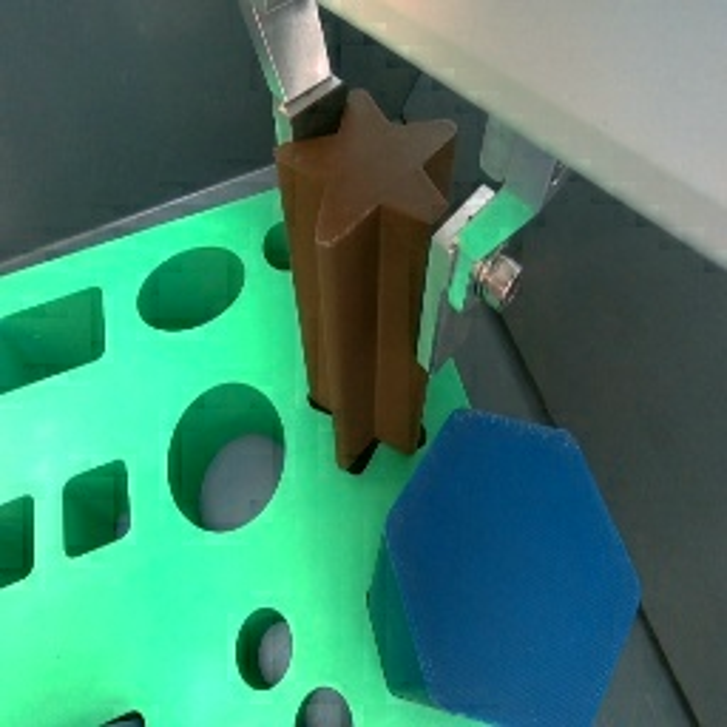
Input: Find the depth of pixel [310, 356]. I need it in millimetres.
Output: Its depth is about 170 millimetres.
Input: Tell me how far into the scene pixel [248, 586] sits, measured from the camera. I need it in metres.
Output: The depth is 0.180 metres.
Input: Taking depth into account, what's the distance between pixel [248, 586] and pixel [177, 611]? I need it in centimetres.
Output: Approximately 2.9 centimetres.
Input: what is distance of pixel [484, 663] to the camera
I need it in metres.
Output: Its depth is about 0.080 metres.
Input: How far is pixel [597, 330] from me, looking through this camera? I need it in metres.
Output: About 0.241 metres from the camera.
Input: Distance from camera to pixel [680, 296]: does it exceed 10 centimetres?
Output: yes
